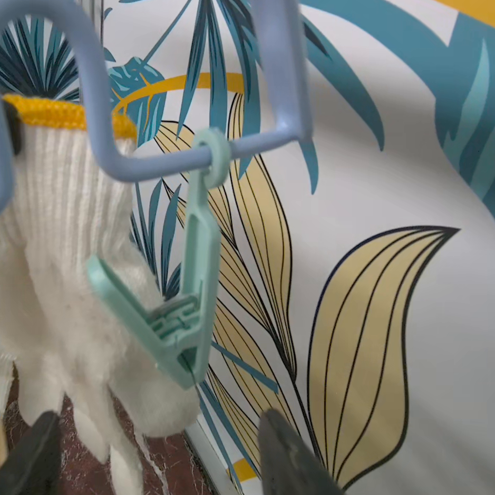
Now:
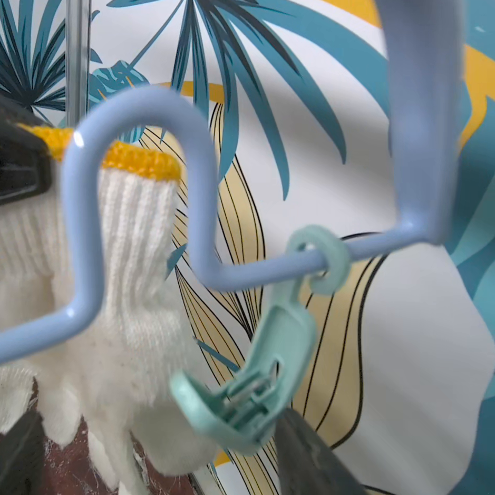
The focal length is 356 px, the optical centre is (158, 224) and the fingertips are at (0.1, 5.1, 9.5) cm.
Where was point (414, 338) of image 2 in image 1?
[470, 346]
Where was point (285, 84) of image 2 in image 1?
[312, 66]
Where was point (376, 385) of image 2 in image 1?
[423, 401]
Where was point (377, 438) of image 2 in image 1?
[420, 461]
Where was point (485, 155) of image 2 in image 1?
out of view
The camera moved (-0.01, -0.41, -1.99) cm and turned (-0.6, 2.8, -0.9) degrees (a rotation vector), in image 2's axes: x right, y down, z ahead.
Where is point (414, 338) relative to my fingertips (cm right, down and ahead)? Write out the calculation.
Match in image 1: (470, 346)
Lens distortion: small
With the camera's turn undone = (470, 346) rotated by (0.6, -2.8, 0.9) degrees = (438, 342)
Shift in x = 438 − 414 = 24 px
Pixels from centre = 438 − 158 = 280 px
Depth = (focal length × move right − pixels from centre × move ahead) ÷ shift = (356 × (-0.01) − 280 × (-1.99)) ÷ 24 = (-3.56 − (-557.2)) ÷ 24 = 553.64 ÷ 24 = 23.1 cm
Right of the camera ≈ 16.7 cm
Down from the camera ≈ 6.9 cm
From the fingertips = (right, down, depth) − fingertips = (16.7, 6.9, 23.1) − (0.1, 5.1, 9.5) = (16.6, 1.8, 13.6) cm
Would closing now pinch that exact spot? no
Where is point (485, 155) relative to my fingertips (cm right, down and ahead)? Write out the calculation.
Match in image 1: out of view, so can't triangulate
Depth ≈ 18.6 cm
Right of the camera ≈ 17.2 cm
Down from the camera ≈ -3.4 cm
From the fingertips = (right, down, depth) − fingertips = (17.2, -3.4, 18.6) − (0.1, 5.1, 9.5) = (17.1, -8.5, 9.1) cm
Would closing now pinch that exact spot? no
